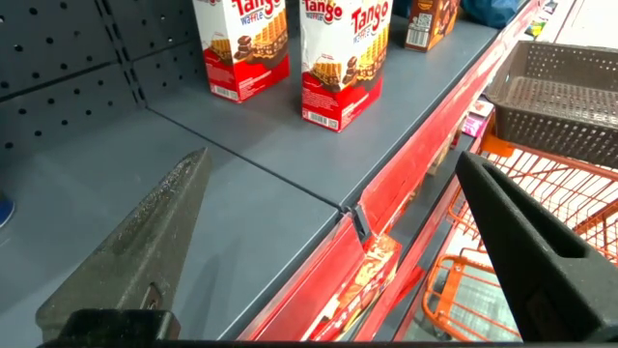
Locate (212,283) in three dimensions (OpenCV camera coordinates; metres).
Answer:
(-0.061, 0.068, 0.202)

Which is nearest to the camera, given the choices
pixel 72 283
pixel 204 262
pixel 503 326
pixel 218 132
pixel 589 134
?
pixel 72 283

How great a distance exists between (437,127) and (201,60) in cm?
30.8

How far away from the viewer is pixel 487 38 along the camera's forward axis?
0.525 meters

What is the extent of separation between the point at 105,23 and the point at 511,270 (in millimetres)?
386

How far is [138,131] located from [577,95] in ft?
2.466

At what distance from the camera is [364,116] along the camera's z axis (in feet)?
1.161

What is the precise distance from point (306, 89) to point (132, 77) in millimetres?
199

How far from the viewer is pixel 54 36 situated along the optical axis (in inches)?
11.17

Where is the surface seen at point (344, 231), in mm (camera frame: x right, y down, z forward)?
(28, 42, 248)

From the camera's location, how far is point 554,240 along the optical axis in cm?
8.4

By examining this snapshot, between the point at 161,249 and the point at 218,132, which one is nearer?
the point at 161,249

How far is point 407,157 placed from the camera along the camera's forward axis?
31.7cm

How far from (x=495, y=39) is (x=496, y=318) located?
84.6 centimetres

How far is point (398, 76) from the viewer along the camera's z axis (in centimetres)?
42.0

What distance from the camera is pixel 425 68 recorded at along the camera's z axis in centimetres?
44.0

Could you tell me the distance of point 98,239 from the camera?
0.228m

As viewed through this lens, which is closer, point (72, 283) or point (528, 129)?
point (72, 283)

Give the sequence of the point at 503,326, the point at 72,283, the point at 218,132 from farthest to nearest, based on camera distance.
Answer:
the point at 503,326, the point at 218,132, the point at 72,283

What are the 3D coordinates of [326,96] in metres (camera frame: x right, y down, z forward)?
(0.018, -0.079, 0.310)

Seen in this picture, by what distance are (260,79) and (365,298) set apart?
0.394 metres

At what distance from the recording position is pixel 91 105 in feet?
1.075

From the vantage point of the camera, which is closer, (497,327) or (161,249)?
(161,249)
